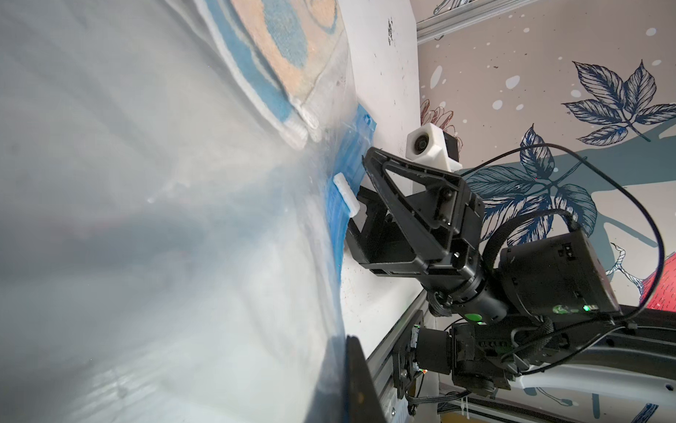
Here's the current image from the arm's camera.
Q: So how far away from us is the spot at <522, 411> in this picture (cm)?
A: Close to 60.4 centimeters.
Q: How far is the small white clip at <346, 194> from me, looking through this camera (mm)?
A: Roughly 208 millimeters from the viewpoint.
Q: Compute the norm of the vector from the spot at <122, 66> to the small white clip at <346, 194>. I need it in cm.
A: I'd say 15.0 centimeters.
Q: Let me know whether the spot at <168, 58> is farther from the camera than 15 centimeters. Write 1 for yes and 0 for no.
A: 0
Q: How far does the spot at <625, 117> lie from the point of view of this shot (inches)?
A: I'd estimate 20.5 inches.
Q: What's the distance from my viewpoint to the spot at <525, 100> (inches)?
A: That's 24.5 inches.
